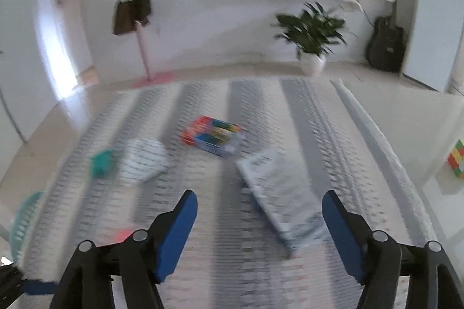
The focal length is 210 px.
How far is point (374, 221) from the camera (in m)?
0.23
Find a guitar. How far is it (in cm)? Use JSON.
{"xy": [387, 45], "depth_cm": 141.8}
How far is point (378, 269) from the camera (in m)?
0.05
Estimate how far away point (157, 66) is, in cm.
153.0
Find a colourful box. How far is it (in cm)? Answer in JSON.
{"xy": [213, 136], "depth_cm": 32.2}
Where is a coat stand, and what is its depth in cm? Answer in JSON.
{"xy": [141, 35], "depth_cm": 113.3}
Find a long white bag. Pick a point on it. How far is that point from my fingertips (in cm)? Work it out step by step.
Where the fingertips would meet: at (263, 200), depth ≈ 12.9 cm
Long white bag: at (279, 190), depth ≈ 22.9 cm
Forward = object depth - fingertip depth = 22.9 - 12.9 = 10.0 cm
Right of the fingertips ≈ 1.9 cm
Down from the fingertips ≈ 1.7 cm
Total distance = sqrt(forward^2 + right^2 + down^2) = sqrt(10.0^2 + 1.9^2 + 1.7^2) = 10.3 cm
